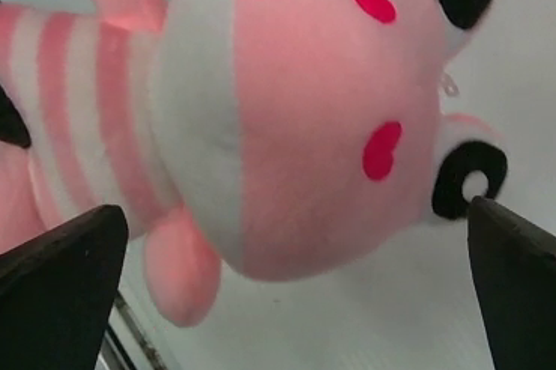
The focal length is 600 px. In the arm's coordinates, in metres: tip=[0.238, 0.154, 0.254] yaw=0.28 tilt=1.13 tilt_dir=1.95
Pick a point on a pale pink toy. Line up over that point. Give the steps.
Pale pink toy: pixel (260, 125)
Where the gripper would land: (312, 223)
Offset right in the picture ~ -0.010 m
Offset up in the picture ~ 0.024 m
Picture right, in the arm's axes = (cos(yaw), sin(yaw)) = (cos(0.28), sin(0.28)) = (0.961, 0.276)
Picture up, in the arm's axes = (-sin(yaw), cos(yaw)) = (-0.276, 0.961)
Move = offset right * picture right + offset up * picture up = -0.010 * (0.961, 0.276) + 0.024 * (-0.276, 0.961) = (-0.016, 0.020) m
New position = tip + move = (0.238, 0.154) + (-0.016, 0.020) = (0.222, 0.174) m
Length of the move = sqrt((-0.016)**2 + 0.020**2) = 0.026 m
Lined up already (within 0.02 m)? 0.026 >= 0.02, so no
